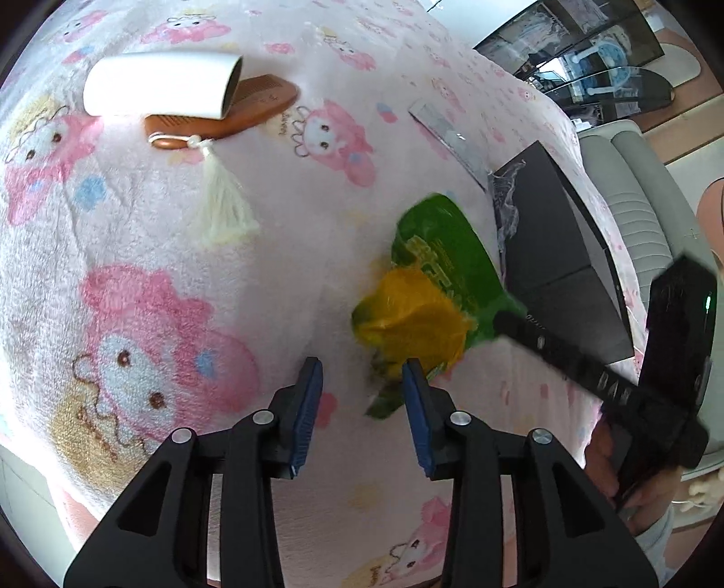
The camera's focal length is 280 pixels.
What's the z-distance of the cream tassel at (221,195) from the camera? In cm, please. Approximately 12.1 cm
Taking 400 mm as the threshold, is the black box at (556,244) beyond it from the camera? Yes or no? No
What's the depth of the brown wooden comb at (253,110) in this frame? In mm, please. Approximately 147 mm
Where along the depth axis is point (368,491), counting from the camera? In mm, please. Approximately 117 mm
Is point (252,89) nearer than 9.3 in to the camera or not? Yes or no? Yes
